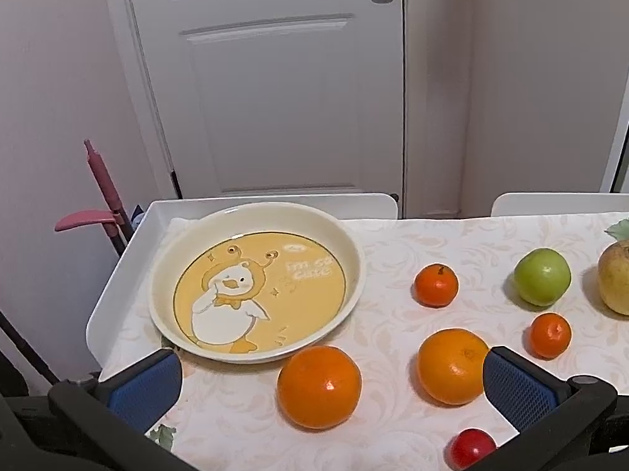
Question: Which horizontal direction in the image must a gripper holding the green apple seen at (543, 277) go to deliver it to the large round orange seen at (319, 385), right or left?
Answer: left

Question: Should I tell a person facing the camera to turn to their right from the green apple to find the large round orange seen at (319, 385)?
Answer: yes

